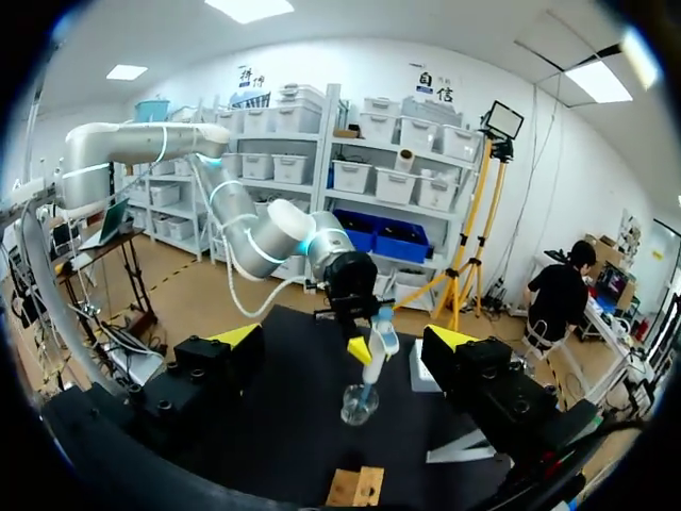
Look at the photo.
**Depth of pixel (241, 142) from the viewer?**
2.12 m.

**Depth of pixel (248, 253) from the viewer?**
0.41 m.

**Depth of pixel (444, 168) from the viewer?**
1.73 m.

**Depth of pixel (482, 297) from the viewer?**
2.20 m.

**Depth of pixel (208, 263) from the viewer?**
2.21 m.

**Depth of pixel (510, 251) from the viewer?**
1.95 m.

**Please tell me the depth of pixel (204, 142) as seen from the camera.**
0.46 m.

